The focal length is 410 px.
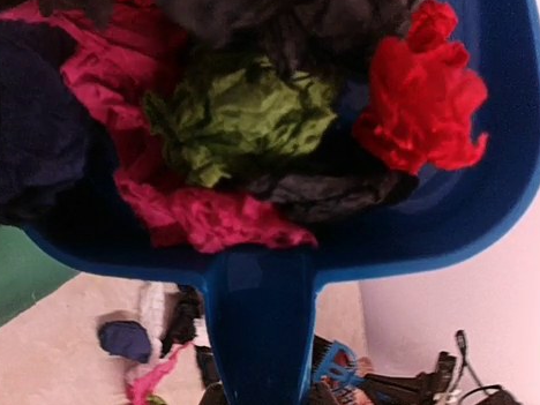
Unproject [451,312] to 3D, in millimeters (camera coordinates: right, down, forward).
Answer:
(435, 262, 887)

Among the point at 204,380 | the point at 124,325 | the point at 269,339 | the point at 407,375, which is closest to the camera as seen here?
the point at 269,339

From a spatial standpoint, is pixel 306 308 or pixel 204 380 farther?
pixel 204 380

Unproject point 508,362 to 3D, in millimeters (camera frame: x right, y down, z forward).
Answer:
(552, 371, 784)

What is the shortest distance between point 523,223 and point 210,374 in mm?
772

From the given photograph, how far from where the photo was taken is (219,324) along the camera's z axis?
0.255 ft

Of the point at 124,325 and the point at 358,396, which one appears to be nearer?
the point at 124,325

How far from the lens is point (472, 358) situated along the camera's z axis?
32.87 inches

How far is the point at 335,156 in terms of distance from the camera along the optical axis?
0.089 metres

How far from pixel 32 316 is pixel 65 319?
0.034 meters

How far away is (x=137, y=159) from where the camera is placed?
3.56 inches

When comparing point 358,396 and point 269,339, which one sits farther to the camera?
point 358,396

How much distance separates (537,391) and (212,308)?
3.257ft

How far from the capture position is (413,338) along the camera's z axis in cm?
92.7

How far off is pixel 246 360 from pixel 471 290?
944 millimetres

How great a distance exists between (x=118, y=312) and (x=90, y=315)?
34mm

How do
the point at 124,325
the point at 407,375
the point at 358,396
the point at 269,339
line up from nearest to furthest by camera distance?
the point at 269,339, the point at 124,325, the point at 358,396, the point at 407,375

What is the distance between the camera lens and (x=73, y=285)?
35.1 cm

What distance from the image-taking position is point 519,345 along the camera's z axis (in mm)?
778

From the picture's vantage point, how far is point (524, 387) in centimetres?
74.8

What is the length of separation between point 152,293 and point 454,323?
74.8 centimetres

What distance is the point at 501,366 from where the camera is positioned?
0.792 meters

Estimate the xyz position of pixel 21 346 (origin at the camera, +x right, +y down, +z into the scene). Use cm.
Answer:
(-21.1, 12.4, 28.8)
